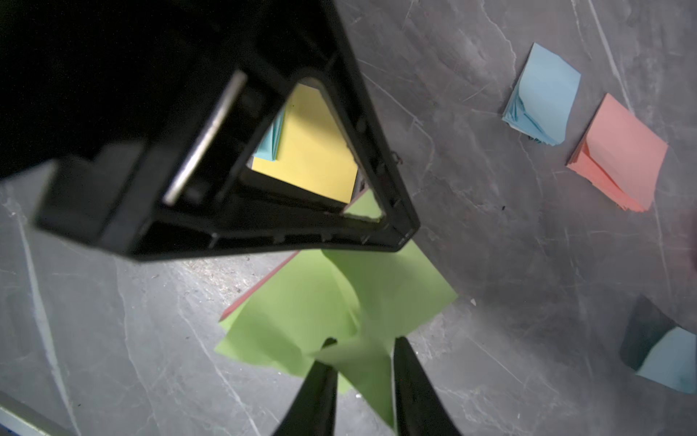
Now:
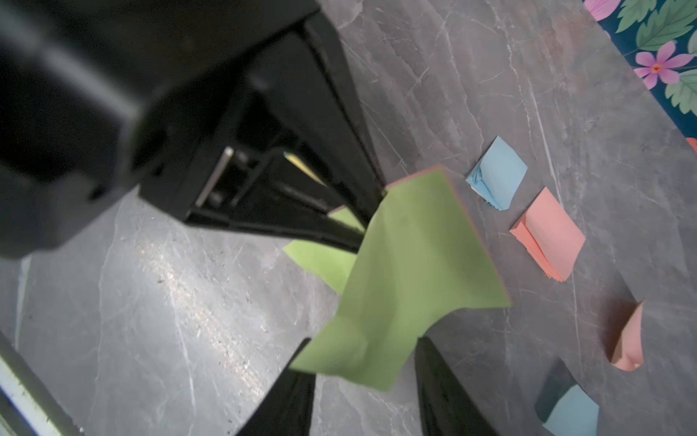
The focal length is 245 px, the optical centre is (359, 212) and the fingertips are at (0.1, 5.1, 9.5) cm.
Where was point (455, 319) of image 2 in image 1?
[515, 287]
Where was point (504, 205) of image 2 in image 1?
[558, 137]
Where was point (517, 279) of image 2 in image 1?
[584, 223]
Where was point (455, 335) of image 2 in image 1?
[517, 305]
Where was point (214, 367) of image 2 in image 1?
[271, 404]
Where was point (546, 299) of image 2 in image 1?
[621, 235]
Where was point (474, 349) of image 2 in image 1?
[542, 314]
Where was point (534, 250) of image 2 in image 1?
[601, 180]
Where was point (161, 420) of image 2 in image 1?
out of view
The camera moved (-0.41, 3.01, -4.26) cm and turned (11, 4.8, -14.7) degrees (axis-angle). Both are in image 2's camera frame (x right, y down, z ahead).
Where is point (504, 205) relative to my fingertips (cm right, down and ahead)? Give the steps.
Match in image 1: (558, 137)
Lens distortion: small, but non-square pixels can throw off triangulation
Estimated depth ~ 26.2 cm
Right of the camera = (x - centre x) * depth / focal length = (504 - 359) * 26.2 / 245 = 15.5 cm
Down from the camera = (y - centre y) * depth / focal length = (205 - 212) * 26.2 / 245 = -0.7 cm
From the fingertips = (right, down, depth) - fingertips = (15.5, -0.7, 26.2) - (0.1, 5.1, 9.5) = (15.4, -5.8, 16.7) cm
Would the fingertips close on that exact spot? no
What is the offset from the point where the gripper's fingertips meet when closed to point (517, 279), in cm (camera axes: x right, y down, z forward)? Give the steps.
Match in image 1: (584, 223)
Lens distortion: small, but non-square pixels can throw off triangulation
Estimated depth ~ 26.4 cm
Right of the camera ~ 17.0 cm
Down from the camera ~ 6.8 cm
From the fingertips = (right, down, depth) - fingertips = (17.0, 6.8, 26.4) - (0.1, 5.1, 9.5) = (16.9, 1.7, 16.9) cm
Would the fingertips close on that exact spot? no
